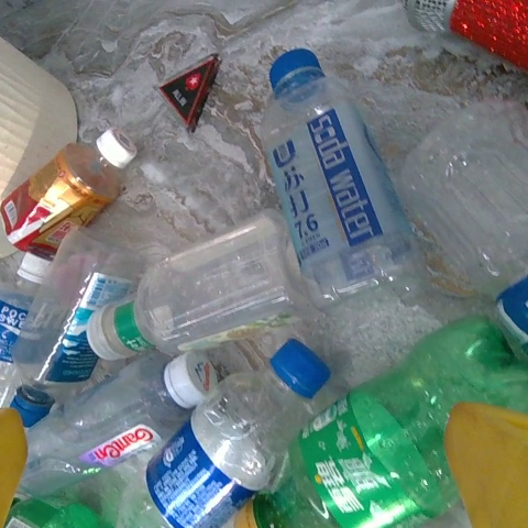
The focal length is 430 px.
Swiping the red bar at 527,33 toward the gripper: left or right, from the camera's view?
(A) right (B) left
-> (B)
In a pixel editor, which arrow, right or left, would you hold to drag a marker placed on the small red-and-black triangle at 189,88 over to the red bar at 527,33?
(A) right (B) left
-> (A)
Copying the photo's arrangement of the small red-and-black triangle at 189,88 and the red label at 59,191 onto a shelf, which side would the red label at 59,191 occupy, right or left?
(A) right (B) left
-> (B)
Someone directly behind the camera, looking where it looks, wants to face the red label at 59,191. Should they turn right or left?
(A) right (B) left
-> (B)
